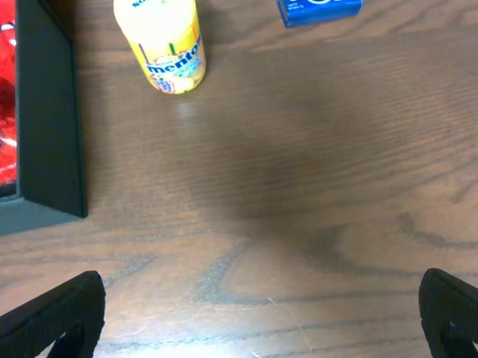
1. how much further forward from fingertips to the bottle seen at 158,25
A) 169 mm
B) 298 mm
A) 169 mm
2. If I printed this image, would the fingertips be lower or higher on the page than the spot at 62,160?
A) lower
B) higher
A) lower
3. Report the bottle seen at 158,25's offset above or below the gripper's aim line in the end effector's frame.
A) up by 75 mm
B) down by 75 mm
A) up by 75 mm
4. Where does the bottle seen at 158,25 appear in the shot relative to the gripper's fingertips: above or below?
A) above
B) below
A) above
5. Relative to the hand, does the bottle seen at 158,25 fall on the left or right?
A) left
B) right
A) left
